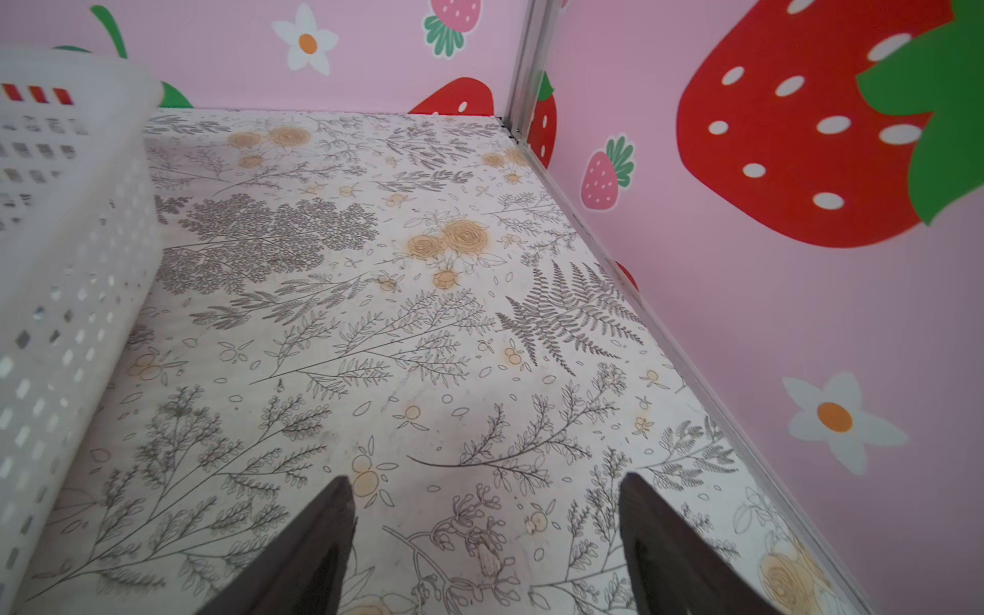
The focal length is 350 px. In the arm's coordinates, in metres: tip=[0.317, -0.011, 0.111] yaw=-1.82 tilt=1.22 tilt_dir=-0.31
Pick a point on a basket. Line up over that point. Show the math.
Basket: at (80, 213)
Going straight down, the gripper lands at: (446, 561)
Gap right in the picture ≈ -0.162 m
Gap up in the picture ≈ 0.090 m
Picture right, in the arm's axes = (cos(yaw), sin(yaw)) = (cos(-1.82), sin(-1.82)) = (-0.247, -0.969)
Picture up, in the arm's axes = (-sin(yaw), cos(yaw)) = (0.969, -0.247)
Move = gap right × picture right + gap up × picture up = -0.162 × (-0.247, -0.969) + 0.090 × (0.969, -0.247) = (0.127, 0.135) m
Target = tip + move = (0.317, -0.011) + (0.127, 0.135) = (0.444, 0.124) m
Distance to move = √(0.127² + 0.135²) = 0.185 m
Lined up before the move (within 0.02 m)? 0.185 ≥ 0.02, so no
